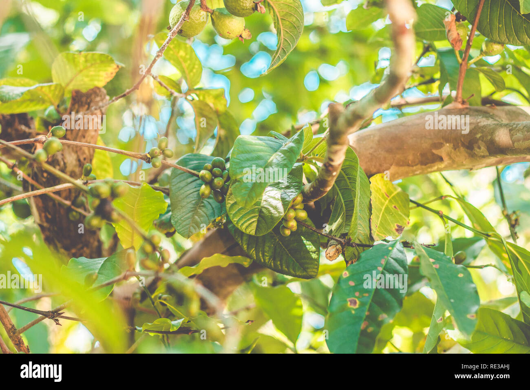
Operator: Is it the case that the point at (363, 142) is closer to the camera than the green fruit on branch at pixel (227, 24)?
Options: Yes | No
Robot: No
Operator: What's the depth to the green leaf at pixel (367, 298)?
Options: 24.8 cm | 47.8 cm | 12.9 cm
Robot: 47.8 cm
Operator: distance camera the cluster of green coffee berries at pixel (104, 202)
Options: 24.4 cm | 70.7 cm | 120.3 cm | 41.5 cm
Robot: 41.5 cm
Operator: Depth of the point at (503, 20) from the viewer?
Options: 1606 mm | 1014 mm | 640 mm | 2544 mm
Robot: 640 mm
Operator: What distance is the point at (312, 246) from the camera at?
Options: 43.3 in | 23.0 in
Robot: 23.0 in
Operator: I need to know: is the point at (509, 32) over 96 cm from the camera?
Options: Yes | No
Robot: No
